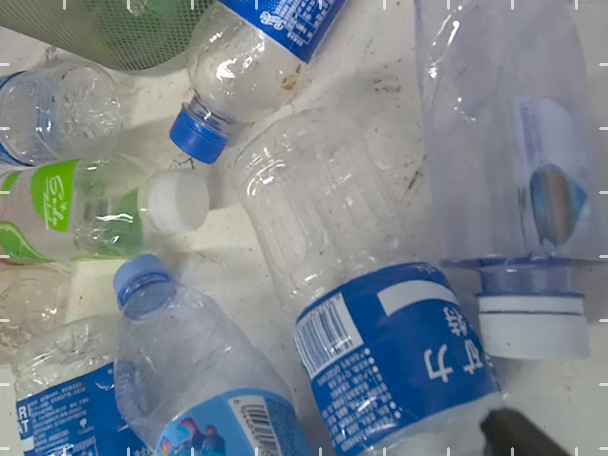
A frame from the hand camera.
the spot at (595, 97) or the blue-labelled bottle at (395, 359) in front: the blue-labelled bottle at (395, 359)
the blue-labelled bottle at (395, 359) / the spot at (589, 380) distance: 3.1 inches
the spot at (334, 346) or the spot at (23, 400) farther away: the spot at (23, 400)
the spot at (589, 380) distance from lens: 8.5 inches
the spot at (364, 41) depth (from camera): 10.6 inches
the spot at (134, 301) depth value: 11.2 inches
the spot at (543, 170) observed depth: 7.3 inches
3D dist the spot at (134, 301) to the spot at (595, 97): 9.1 inches
